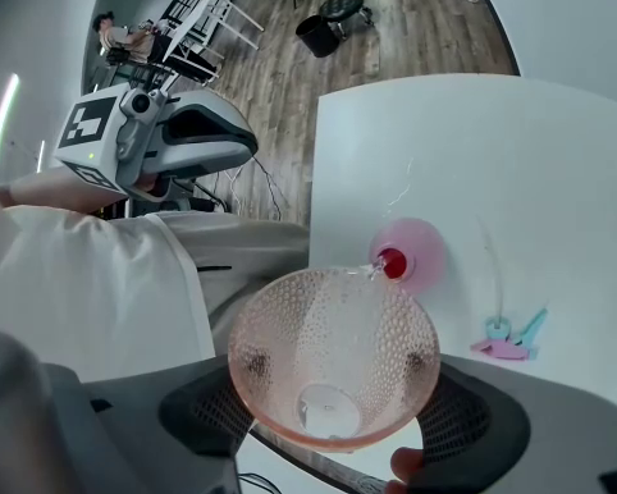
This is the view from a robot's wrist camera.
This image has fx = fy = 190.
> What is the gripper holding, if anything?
A translucent pinkish cup
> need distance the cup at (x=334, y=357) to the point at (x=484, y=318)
About 264 mm
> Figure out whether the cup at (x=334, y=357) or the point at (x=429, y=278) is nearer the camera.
The cup at (x=334, y=357)
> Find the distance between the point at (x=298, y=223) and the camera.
About 1362 mm
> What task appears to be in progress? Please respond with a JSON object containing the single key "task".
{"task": "pouring water from a cup into a pink bottle"}
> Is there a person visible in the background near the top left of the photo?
Yes, there is.
